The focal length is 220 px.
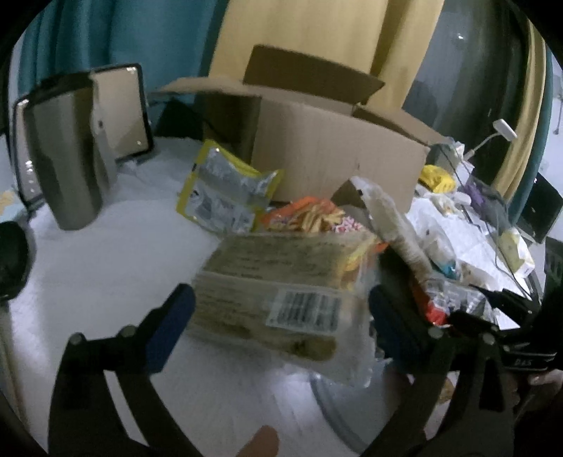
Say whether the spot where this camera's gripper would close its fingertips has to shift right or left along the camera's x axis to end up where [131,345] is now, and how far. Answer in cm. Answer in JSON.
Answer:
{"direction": "left", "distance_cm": 5.2}

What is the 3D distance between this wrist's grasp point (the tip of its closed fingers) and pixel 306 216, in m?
0.074

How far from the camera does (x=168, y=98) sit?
12.93 inches

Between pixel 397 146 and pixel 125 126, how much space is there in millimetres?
390

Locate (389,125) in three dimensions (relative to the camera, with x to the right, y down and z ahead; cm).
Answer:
(20.7, -19.5, 34.0)

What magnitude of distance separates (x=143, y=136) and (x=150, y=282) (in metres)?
0.243

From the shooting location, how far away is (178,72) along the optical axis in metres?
0.294

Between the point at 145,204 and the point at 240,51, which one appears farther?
the point at 240,51

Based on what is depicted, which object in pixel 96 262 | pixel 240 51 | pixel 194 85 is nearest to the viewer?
pixel 96 262

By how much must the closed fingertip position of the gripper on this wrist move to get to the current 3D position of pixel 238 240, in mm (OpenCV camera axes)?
(-33, -24, 39)

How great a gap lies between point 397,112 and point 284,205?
0.378 metres

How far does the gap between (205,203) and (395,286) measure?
214 mm

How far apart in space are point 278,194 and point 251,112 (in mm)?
92

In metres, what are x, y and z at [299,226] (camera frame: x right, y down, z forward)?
(0.016, -0.001, 0.178)

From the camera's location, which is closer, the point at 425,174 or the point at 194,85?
the point at 194,85

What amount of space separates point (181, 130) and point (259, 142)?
0.927 ft

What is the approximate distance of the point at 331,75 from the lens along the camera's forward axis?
31.6 cm

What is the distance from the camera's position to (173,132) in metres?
0.374

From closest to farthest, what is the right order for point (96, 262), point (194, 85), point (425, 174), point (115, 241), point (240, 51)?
point (96, 262) → point (115, 241) → point (194, 85) → point (240, 51) → point (425, 174)

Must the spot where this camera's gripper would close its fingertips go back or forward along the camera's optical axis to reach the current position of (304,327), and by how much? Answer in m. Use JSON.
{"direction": "back", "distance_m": 0.035}

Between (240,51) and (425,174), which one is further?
(425,174)

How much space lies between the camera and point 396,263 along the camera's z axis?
220 millimetres

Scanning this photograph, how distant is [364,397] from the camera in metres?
0.114

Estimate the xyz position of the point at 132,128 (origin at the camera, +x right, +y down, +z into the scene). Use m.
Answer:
(-0.228, -0.152, 0.248)

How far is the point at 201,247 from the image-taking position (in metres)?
0.192

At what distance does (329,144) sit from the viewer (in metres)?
0.213

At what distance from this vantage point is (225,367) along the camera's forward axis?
0.394 ft
